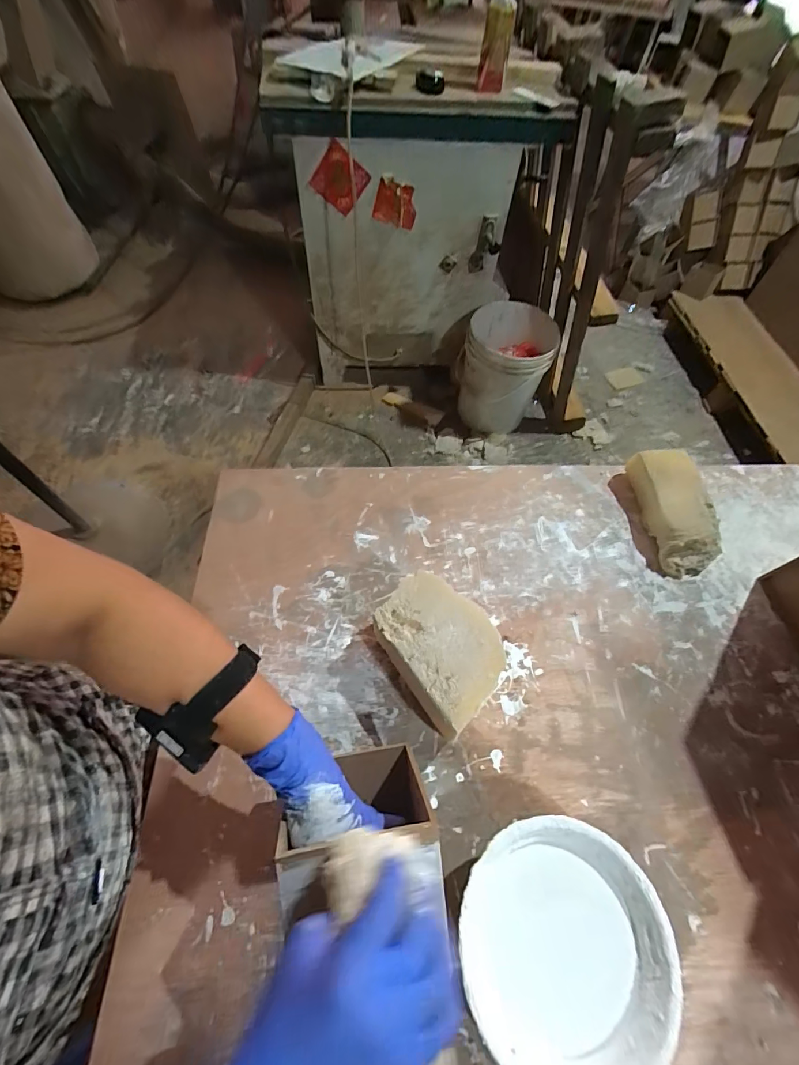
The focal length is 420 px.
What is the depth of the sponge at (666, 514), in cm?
59.1
